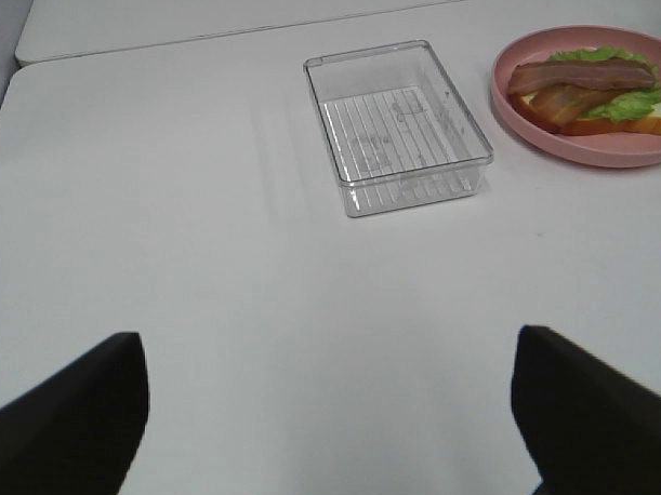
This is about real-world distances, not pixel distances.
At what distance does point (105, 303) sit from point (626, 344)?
0.392 m

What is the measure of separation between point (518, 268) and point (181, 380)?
0.272 metres

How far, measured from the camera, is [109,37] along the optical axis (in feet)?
2.228

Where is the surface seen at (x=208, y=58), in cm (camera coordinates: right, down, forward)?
(-14.8, -22.9, 64.0)

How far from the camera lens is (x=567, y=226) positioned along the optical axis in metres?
0.455

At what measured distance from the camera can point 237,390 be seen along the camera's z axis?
37.8 cm

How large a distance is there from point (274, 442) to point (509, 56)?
0.462m

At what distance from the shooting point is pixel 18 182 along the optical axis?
0.520m

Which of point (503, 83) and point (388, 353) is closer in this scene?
point (388, 353)

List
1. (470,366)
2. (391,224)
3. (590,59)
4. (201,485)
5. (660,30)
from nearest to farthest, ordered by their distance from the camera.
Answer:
(201,485) → (470,366) → (391,224) → (590,59) → (660,30)

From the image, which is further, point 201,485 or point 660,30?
point 660,30

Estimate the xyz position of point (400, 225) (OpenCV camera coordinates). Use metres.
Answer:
(0.061, -0.019, 0.465)

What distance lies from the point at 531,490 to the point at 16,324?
0.384 metres

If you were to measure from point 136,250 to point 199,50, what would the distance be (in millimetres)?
312

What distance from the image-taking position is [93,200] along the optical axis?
499 mm

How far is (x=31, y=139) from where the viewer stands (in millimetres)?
559

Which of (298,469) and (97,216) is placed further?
(97,216)

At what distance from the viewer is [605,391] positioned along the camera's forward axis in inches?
3.54

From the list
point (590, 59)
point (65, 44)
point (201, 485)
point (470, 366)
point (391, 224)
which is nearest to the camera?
point (201, 485)

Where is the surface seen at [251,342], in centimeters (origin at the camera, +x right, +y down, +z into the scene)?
(-5.9, 7.0, 40.1)

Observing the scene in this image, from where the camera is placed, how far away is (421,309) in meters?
0.411

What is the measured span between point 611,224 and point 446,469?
0.256 meters

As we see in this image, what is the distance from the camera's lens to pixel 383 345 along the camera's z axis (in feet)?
1.291
